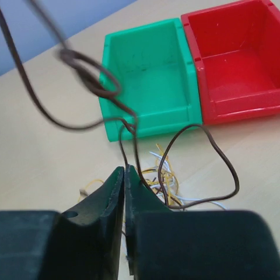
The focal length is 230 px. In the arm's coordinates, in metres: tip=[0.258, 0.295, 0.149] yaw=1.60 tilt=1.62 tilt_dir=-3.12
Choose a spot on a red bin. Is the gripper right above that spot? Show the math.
Red bin: pixel (254, 94)
Spot straight below the gripper: (158, 239)
Error right in the picture ≈ 0.133 m
Error up in the picture ≈ 0.130 m
Picture right, in the arm's axes = (cos(yaw), sin(yaw)) = (cos(1.60), sin(1.60)) = (-0.029, 1.000)
Picture up, in the arm's axes = (-sin(yaw), cos(yaw)) = (-1.000, -0.029)
Move = error right * picture right + error up * picture up = 0.133 * (-0.029, 1.000) + 0.130 * (-1.000, -0.029) = (-0.134, 0.129) m
New position = tip + move = (0.258, 0.295) + (-0.134, 0.129) = (0.124, 0.424) m
Distance to move = sqrt((-0.134)^2 + 0.129^2) = 0.186 m
Lined up (within 0.02 m)? 0.186 >= 0.02, so no
